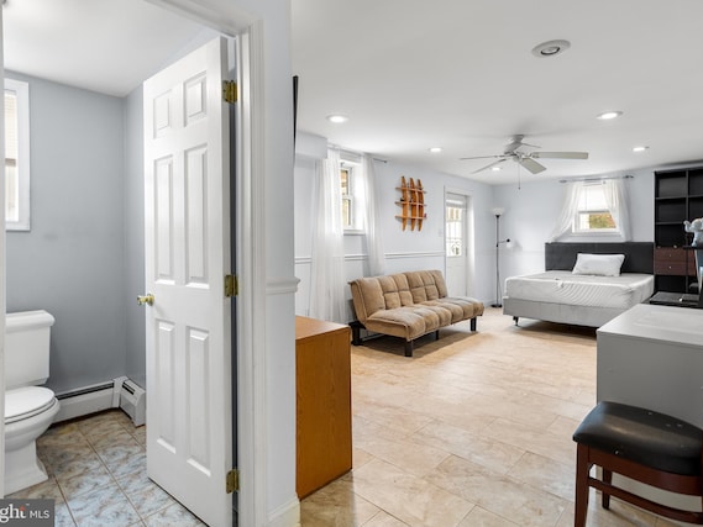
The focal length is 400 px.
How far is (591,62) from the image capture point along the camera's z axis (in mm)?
2472

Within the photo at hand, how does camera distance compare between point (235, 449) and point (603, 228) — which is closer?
point (235, 449)

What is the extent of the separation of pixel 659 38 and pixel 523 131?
73.1 inches

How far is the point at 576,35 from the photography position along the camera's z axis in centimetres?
215

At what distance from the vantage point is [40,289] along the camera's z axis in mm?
2715

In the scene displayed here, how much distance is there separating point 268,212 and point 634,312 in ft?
6.98

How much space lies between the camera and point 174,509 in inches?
73.1

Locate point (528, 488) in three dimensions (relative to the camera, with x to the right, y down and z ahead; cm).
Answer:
(86, 110, 194)

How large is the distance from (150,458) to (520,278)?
499 cm

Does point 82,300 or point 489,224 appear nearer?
point 82,300

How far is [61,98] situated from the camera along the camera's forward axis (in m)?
2.76

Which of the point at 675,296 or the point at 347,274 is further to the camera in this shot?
the point at 347,274

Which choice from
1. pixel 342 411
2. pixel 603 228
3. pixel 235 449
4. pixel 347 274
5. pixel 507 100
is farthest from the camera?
pixel 603 228

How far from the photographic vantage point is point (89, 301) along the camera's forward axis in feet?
9.55

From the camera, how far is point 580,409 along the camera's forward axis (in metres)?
2.85

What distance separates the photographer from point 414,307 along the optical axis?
479 centimetres

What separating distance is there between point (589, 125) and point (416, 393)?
119 inches

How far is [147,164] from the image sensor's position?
2.06m

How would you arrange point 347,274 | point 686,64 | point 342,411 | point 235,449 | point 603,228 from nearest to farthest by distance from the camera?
1. point 235,449
2. point 342,411
3. point 686,64
4. point 347,274
5. point 603,228

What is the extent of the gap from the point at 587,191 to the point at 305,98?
5605 mm

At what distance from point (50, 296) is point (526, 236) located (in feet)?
23.1

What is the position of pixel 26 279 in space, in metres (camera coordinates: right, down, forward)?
(-2.09, 0.10, 2.66)

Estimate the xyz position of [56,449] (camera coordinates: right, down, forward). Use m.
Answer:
(-1.73, 1.09, 2.42)
